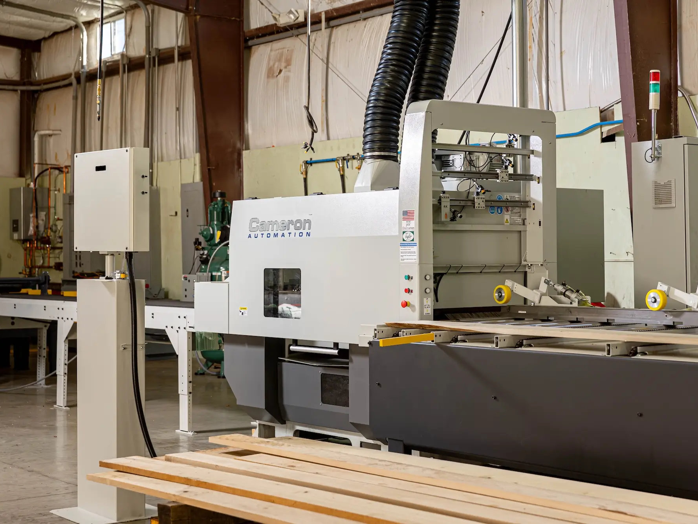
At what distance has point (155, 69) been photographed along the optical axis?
9.40 metres

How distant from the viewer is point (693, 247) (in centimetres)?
432

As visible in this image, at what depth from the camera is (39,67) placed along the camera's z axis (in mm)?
11257

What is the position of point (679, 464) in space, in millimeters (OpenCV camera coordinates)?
(902, 553, 2291)

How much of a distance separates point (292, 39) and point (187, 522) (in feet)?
20.3

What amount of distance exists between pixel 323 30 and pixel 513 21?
3490 mm

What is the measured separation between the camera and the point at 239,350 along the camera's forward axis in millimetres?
4159

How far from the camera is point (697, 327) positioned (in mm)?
3022

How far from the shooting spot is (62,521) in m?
3.51

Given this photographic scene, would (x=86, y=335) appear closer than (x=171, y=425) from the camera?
Yes

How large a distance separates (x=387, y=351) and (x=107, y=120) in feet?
26.1

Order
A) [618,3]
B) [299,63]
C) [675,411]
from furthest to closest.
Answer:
[299,63] → [618,3] → [675,411]

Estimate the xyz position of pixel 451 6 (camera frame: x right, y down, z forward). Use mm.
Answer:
(509, -1272, 4194)

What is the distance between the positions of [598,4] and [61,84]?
24.4 ft

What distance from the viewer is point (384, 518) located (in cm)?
210

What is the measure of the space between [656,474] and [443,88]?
2473 millimetres

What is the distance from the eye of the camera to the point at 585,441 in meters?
2.51

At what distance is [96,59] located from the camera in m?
10.4

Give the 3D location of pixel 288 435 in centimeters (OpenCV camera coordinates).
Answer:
(-29, 83, 405)

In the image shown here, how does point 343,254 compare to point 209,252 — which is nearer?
point 343,254

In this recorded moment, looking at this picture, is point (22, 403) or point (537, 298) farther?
point (22, 403)

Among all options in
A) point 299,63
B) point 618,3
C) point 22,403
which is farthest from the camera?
point 299,63

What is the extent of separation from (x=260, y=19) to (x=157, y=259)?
2.82 metres
